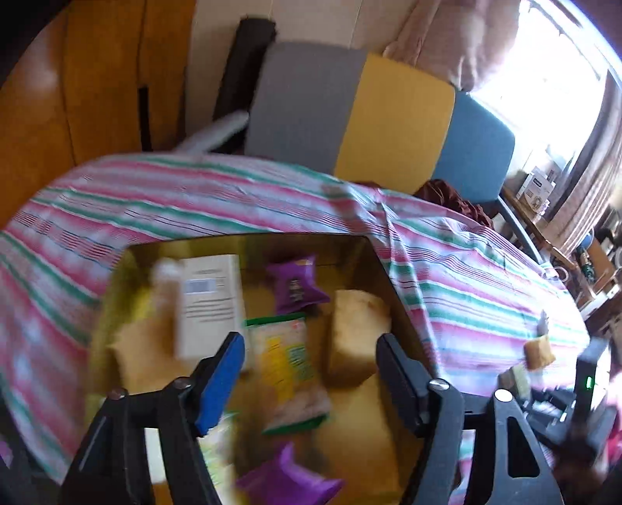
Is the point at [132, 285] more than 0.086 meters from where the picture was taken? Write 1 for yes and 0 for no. 1
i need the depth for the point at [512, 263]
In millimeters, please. Depth: 423 millimeters.
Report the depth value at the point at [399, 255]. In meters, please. Its depth is about 0.314 meters.
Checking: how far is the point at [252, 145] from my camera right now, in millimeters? 839 millimeters from the camera.
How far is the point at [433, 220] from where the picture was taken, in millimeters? Approximately 403 millimeters.
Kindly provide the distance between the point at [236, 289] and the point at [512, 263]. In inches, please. Somewhere around 23.7 inches.
